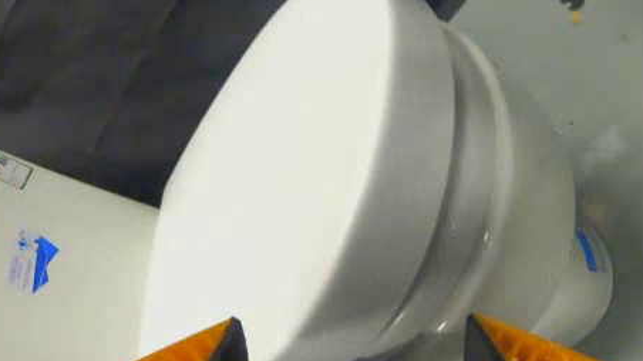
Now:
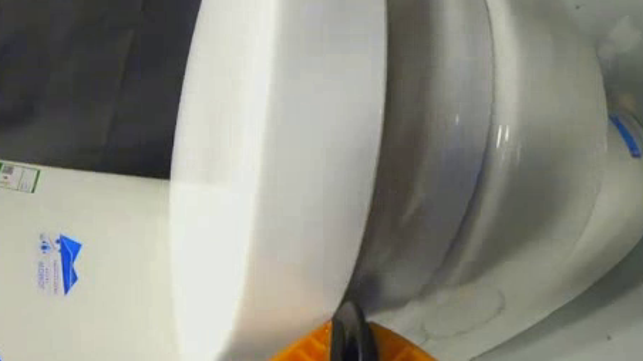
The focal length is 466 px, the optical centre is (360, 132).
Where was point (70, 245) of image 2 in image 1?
[47, 247]
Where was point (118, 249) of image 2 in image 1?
[93, 262]
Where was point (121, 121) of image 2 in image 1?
[112, 134]
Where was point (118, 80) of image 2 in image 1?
[119, 94]
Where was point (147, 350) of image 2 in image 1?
[98, 359]
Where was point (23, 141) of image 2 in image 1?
[12, 128]
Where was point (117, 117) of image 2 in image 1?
[109, 129]
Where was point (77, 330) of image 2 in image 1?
[36, 327]
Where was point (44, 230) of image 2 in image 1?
[25, 228]
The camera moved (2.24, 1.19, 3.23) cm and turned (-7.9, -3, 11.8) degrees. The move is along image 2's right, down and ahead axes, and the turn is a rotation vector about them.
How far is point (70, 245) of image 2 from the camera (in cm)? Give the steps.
Match in image 1: (47, 247)
Lens distortion: too large to triangulate
Depth by eye: about 44.8 cm
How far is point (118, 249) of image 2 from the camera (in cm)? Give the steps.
Match in image 1: (93, 262)
Lens distortion: too large to triangulate
Depth by eye: about 47.3 cm
